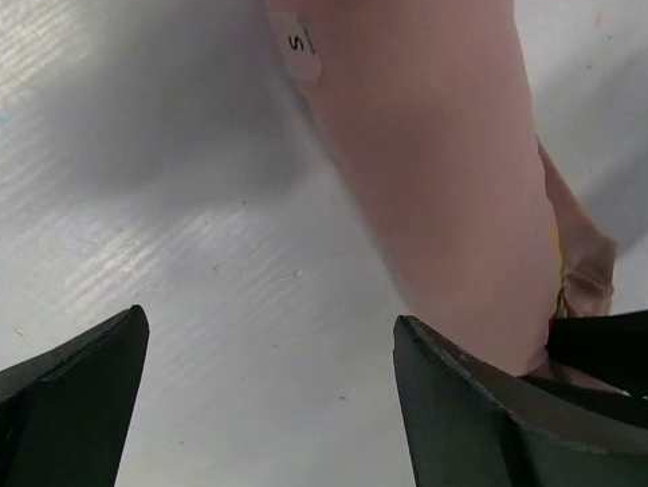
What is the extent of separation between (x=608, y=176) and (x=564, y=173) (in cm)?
2.7

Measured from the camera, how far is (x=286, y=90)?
0.190 meters

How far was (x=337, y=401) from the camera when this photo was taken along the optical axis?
0.854ft

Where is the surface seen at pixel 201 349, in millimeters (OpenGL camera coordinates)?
(-53, -46, -221)

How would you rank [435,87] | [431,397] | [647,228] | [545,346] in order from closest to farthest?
1. [431,397]
2. [435,87]
3. [545,346]
4. [647,228]

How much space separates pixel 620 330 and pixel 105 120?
20.6 cm

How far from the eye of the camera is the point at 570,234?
25.5 cm

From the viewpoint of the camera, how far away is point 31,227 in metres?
0.178

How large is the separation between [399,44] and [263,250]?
0.096 meters

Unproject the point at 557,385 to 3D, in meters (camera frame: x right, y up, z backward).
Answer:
(0.091, -0.056, -0.209)

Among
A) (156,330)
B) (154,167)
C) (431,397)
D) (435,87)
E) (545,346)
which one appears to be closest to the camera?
(431,397)

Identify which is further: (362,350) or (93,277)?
(362,350)

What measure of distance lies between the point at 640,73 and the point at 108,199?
23.1 cm

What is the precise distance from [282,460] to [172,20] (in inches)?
8.21

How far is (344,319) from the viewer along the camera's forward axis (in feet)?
0.790

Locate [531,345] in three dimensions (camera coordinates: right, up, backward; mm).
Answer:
(89, -44, -229)

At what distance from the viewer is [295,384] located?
24.7 cm

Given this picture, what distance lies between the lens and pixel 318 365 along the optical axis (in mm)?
247

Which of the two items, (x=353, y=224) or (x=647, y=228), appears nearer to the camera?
(x=353, y=224)

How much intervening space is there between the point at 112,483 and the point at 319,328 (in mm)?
129

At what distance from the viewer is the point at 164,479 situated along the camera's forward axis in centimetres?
24.3

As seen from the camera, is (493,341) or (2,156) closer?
(2,156)

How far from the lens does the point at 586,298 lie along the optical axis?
265 millimetres
